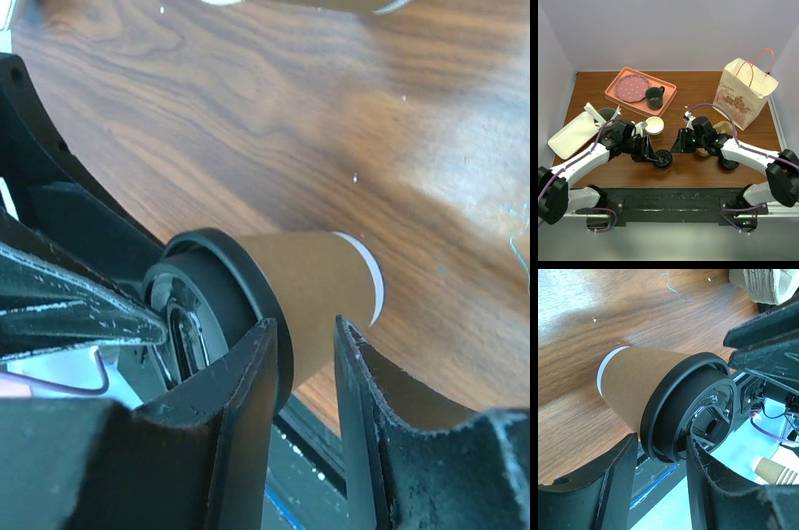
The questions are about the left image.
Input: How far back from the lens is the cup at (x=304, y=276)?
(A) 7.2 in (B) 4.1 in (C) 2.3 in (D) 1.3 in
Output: A
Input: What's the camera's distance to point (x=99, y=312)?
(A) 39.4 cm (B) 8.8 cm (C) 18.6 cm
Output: C
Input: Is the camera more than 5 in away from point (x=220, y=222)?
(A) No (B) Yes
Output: B
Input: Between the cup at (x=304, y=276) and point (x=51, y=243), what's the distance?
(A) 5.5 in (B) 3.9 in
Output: B
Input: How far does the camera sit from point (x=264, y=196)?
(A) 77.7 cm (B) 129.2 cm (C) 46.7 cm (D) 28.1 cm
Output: D
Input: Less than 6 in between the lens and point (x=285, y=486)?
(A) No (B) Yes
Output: A
